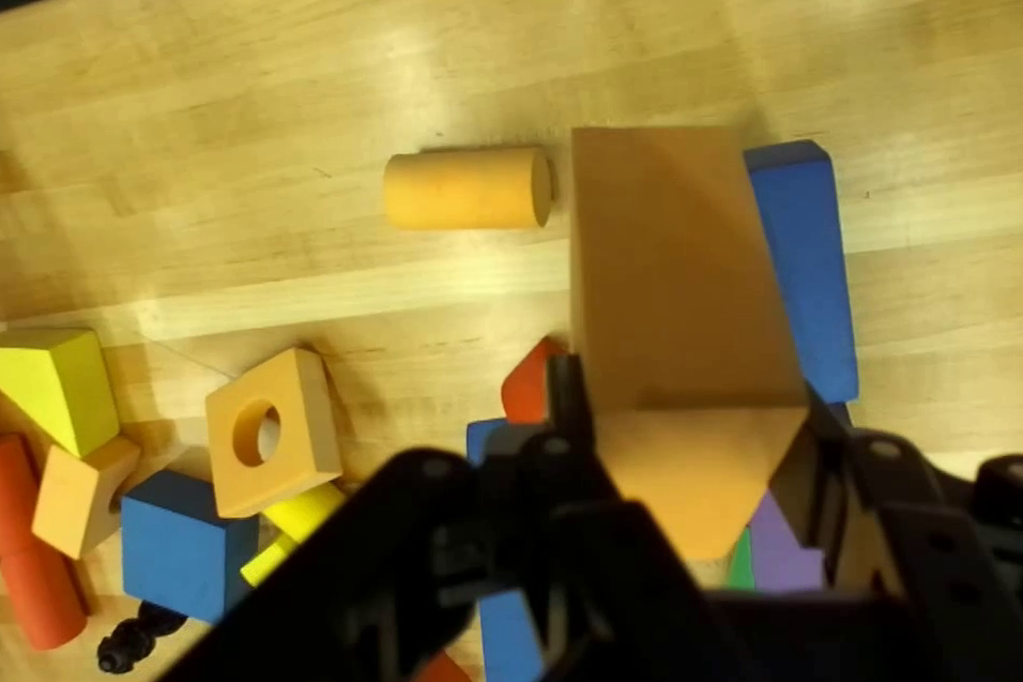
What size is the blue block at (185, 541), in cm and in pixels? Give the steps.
Physical span ≈ 8.3 cm
Edges: (164, 606), (206, 482)
Span in pixels = √((206 − 164)² + (606 − 482)²) = 131 px
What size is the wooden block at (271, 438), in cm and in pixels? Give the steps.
Physical span ≈ 7.8 cm
Edges: (259, 365), (281, 499)
Span in pixels = √((281 − 259)² + (499 − 365)²) = 136 px
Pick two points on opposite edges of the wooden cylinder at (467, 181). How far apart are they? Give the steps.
Physical span ≈ 3.6 cm
Edges: (466, 151), (470, 228)
Span in pixels = √((470 − 466)² + (228 − 151)²) = 77 px
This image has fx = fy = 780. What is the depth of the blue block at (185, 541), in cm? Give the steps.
Distance from the camera = focal length × physical span ÷ span in pixels = 780 × 8.3 ÷ 131 = 49.4 cm
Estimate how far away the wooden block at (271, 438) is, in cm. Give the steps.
Distance from the camera = focal length × physical span ÷ span in pixels = 780 × 7.8 ÷ 136 = 44.7 cm
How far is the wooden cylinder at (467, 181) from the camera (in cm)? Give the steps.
Distance from the camera = focal length × physical span ÷ span in pixels = 780 × 3.6 ÷ 77 = 36.5 cm
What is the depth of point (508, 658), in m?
0.42
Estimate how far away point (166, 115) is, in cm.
43.9
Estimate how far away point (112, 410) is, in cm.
50.8
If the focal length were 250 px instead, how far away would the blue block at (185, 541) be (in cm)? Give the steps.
Distance from the camera = focal length × physical span ÷ span in pixels = 250 × 8.3 ÷ 131 = 15.8 cm
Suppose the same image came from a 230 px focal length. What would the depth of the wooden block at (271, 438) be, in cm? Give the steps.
Distance from the camera = focal length × physical span ÷ span in pixels = 230 × 7.8 ÷ 136 = 13.2 cm
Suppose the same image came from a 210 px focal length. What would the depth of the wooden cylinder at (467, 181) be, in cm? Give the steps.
Distance from the camera = focal length × physical span ÷ span in pixels = 210 × 3.6 ÷ 77 = 9.8 cm
